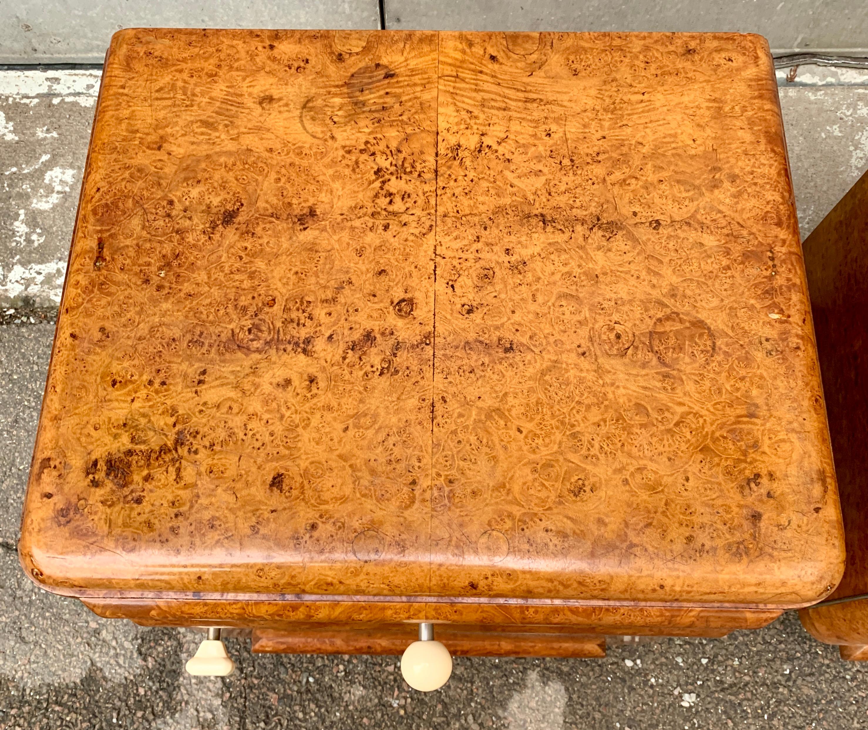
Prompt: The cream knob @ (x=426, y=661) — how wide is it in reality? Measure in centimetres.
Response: About 3.0 centimetres, judging by the image.

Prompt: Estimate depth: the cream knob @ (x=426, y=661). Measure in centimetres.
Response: Its depth is about 54.0 centimetres.

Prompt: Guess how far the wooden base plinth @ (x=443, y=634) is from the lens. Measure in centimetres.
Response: The camera is 67.4 centimetres from the wooden base plinth @ (x=443, y=634).

